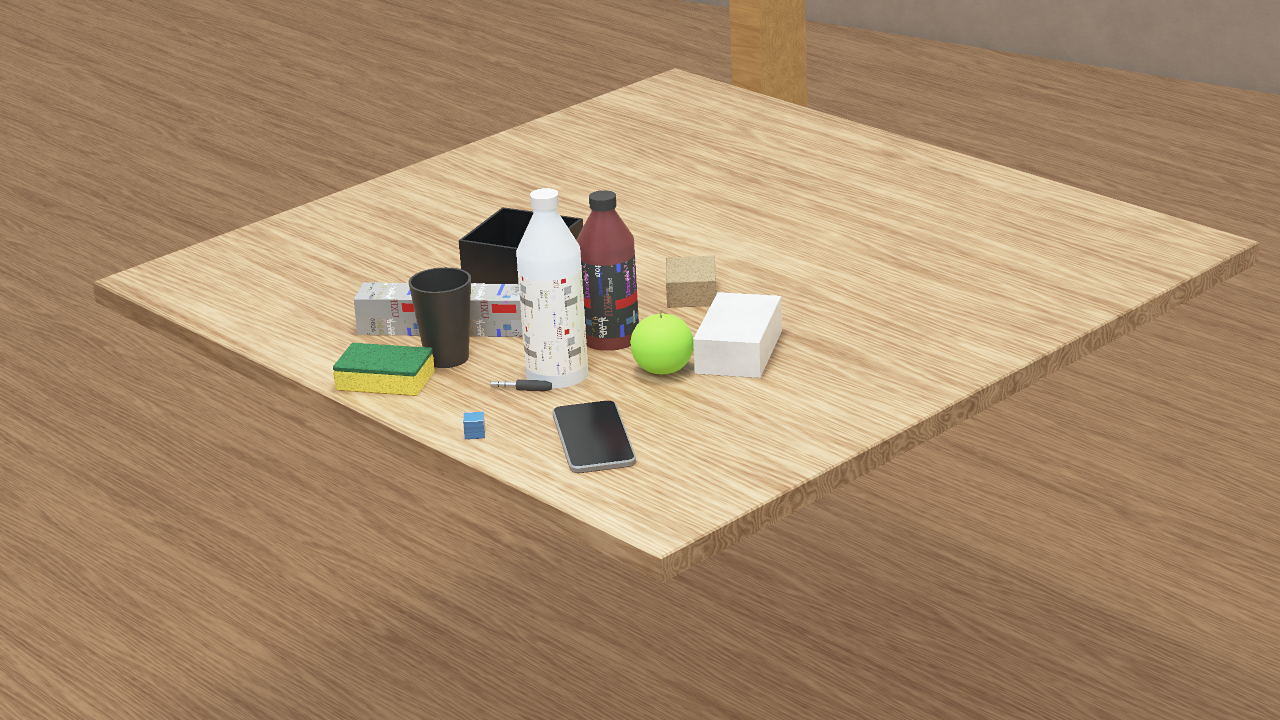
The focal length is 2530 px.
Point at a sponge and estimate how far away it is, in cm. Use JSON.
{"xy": [383, 369], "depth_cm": 274.4}
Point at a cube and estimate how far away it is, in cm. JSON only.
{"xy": [474, 425], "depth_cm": 264.4}
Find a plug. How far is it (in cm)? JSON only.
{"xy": [524, 385], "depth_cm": 274.1}
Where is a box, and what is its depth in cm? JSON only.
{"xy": [738, 335], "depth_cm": 274.5}
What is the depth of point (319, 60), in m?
6.574
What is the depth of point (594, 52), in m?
6.519
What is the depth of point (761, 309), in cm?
280.3
